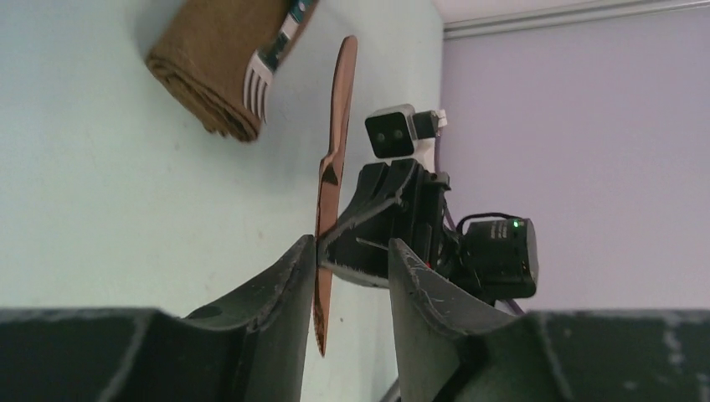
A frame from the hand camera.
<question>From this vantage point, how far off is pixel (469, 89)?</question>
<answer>31.4 in</answer>
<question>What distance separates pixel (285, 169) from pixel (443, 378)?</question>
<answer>11.4 in</answer>
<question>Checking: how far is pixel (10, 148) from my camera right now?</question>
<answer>6.2 in</answer>
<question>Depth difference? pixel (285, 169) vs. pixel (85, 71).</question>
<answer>5.8 in</answer>
